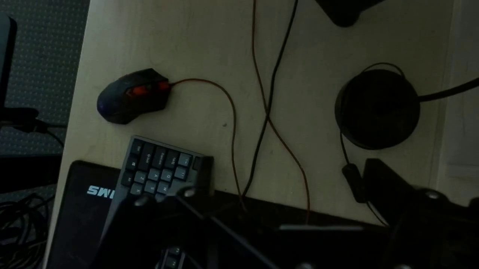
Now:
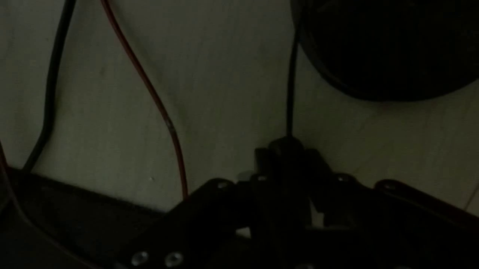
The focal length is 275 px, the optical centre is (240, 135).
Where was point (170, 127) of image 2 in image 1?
[300, 168]
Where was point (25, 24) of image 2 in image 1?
[245, 140]
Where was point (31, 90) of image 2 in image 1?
[246, 162]
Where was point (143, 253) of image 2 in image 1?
on the gripper
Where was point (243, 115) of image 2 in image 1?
[325, 161]
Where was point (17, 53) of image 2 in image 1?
[242, 150]
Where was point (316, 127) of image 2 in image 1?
[355, 162]
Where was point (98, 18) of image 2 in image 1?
[271, 134]
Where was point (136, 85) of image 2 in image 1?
[284, 155]
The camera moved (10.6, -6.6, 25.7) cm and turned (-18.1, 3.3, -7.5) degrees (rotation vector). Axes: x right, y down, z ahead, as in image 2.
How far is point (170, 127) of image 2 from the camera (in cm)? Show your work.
Same point in image 1: (300, 168)
Lens distortion: small
Without the rotation = (300, 168) rotated by (18.1, -3.3, 7.5) degrees = (285, 87)
Shift in x = 285 - 170 = 115 px
Pixels from centre = 285 - 240 = 45 px
Depth = (focal length · move right - pixels from centre · move ahead) / shift = (275 · 10.6 - 45 · 25.7) / 115 = (2915 - 1156.5) / 115 = 1758.5 / 115 = 15.3 cm
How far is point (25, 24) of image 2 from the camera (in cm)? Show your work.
Same point in image 1: (245, 140)
Lens distortion: small
Without the rotation = (245, 140) rotated by (18.1, -3.3, 7.5) degrees = (234, 50)
Shift in x = 234 - 25 = 209 px
Pixels from centre = 234 - 240 = -6 px
Depth = (focal length · move right - pixels from centre · move ahead) / shift = (275 · 10.6 - (-6) · 25.7) / 209 = (2915 - (-154.2)) / 209 = 3069.2 / 209 = 14.7 cm
